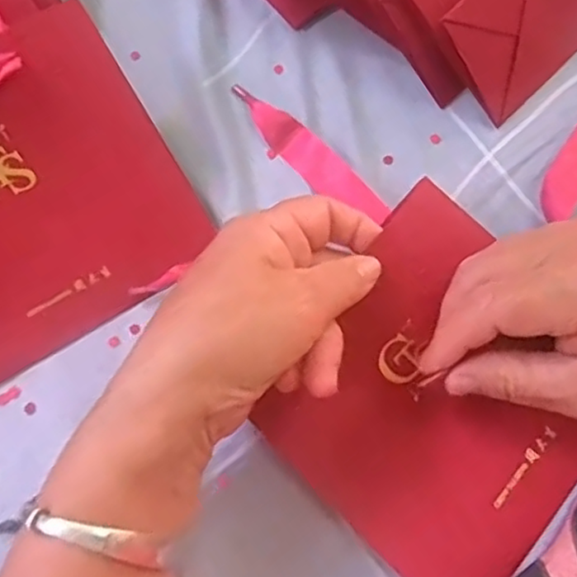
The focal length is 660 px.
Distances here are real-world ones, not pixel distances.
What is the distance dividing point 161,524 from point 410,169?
196 millimetres

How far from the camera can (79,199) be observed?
0.319 m

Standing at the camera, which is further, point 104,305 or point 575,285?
point 104,305

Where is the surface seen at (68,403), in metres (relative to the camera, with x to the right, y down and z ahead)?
(-0.100, 0.050, 0.331)

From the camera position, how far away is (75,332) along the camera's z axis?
333mm

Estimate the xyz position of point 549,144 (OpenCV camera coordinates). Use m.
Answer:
(0.137, -0.075, 0.327)

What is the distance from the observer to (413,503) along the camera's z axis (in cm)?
30.1

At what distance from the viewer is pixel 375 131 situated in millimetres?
340

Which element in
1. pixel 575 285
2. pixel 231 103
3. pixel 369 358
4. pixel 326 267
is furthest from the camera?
pixel 231 103

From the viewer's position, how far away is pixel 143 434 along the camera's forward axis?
0.784ft

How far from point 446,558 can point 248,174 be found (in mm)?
196

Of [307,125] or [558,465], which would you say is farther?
[307,125]

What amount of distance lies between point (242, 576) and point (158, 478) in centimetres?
8.2

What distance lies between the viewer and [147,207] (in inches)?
12.81

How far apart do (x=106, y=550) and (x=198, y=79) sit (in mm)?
225

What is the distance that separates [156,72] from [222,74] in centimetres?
3.6

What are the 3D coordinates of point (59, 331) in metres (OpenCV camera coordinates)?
(-0.106, 0.017, 0.332)

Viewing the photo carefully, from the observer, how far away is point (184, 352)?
24.0 centimetres

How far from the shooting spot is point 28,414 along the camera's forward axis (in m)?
0.331

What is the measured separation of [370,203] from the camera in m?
0.322

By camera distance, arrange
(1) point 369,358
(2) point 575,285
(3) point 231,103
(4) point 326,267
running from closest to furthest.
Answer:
(2) point 575,285 < (4) point 326,267 < (1) point 369,358 < (3) point 231,103

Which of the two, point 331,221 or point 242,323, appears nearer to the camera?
point 242,323

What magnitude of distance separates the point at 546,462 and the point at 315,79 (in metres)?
0.220
